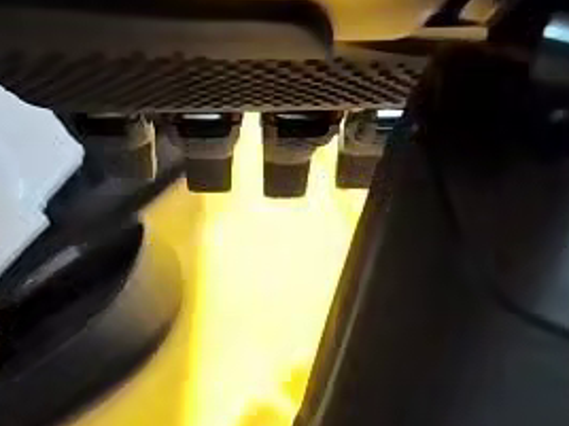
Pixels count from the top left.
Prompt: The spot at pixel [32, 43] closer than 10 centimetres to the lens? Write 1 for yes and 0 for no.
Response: 1

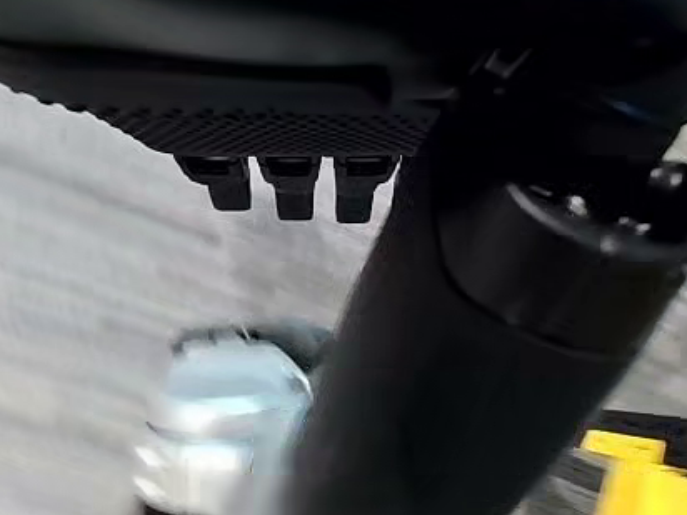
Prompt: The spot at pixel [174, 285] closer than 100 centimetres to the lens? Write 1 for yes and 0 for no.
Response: 1

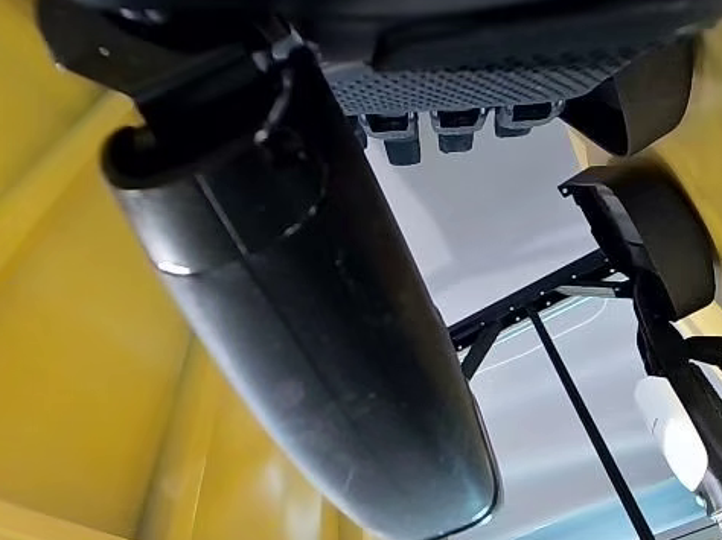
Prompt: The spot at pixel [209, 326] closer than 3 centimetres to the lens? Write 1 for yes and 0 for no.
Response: 0

